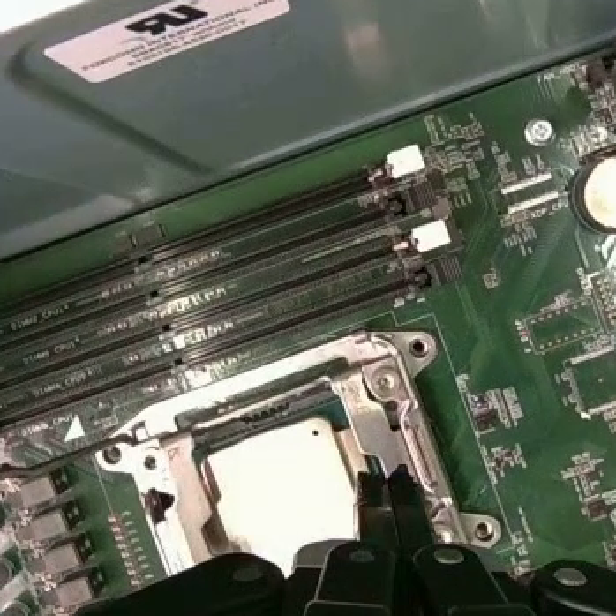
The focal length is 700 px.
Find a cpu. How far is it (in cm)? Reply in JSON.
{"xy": [281, 493], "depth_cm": 19.5}
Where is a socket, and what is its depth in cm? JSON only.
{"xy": [398, 401], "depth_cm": 19.7}
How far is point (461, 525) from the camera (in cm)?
19.8
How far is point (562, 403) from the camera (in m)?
0.201
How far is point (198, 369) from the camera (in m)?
0.203
